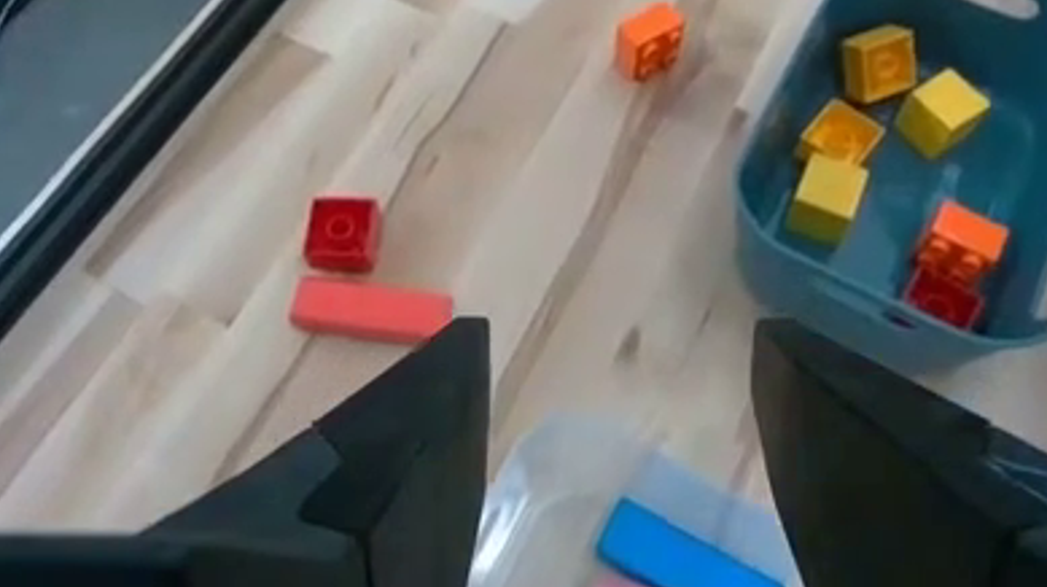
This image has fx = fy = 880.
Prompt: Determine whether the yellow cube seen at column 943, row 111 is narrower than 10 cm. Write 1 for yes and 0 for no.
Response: 1

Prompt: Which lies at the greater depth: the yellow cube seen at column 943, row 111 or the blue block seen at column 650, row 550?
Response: The yellow cube

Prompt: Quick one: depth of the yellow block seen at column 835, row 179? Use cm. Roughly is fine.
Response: 43 cm

